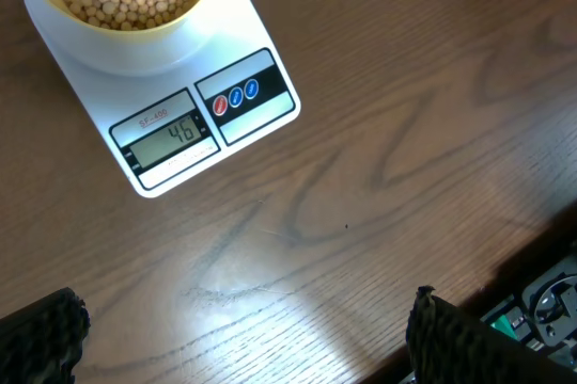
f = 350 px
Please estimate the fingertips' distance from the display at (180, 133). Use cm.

Looks like 20.0 cm.

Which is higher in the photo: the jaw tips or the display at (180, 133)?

In the photo, the display at (180, 133) appears higher than the jaw tips.

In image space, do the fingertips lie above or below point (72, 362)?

The fingertips appear above point (72, 362) in the image.

